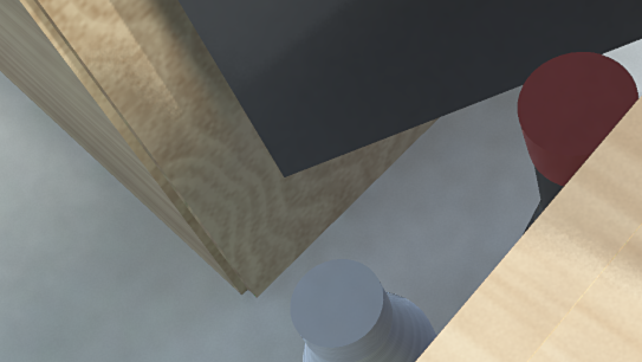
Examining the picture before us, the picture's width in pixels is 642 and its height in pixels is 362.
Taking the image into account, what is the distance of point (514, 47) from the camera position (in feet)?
1.668

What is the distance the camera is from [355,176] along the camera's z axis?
631 mm

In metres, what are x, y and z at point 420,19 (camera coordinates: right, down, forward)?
(0.032, -0.052, 0.482)

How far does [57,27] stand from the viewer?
463 mm

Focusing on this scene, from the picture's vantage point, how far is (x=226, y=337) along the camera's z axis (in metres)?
0.627

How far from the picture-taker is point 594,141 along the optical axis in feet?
1.186

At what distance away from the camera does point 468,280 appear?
2.001ft

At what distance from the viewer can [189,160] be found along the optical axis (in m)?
0.546

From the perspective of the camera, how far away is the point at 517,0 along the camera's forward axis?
0.487 m

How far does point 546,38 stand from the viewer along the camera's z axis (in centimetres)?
50.9
